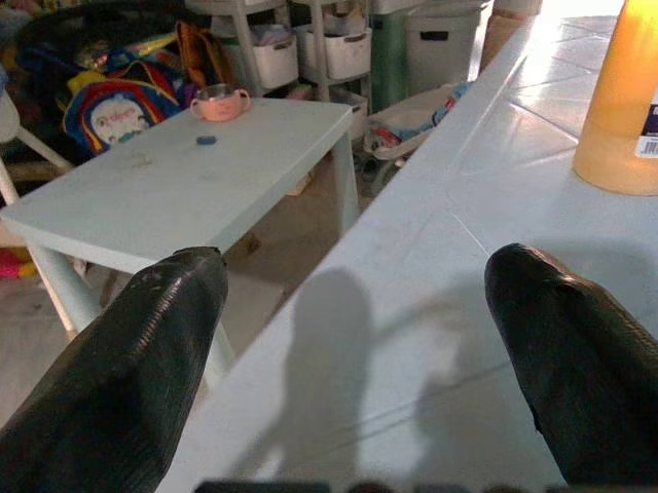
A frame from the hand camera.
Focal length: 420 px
the surface at (452,159) depth beyond the surface at (437,296)	9.7 cm
camera-to-surface at (540,413) distance	7.9 cm
the surface at (594,161) depth (from camera)	21.6 cm
the sauce bottle near (622,103) distance to camera	19.3 cm
the surface at (469,419) or the surface at (177,411) farther away	the surface at (469,419)
lens-to-surface at (358,256) distance	18.9 cm
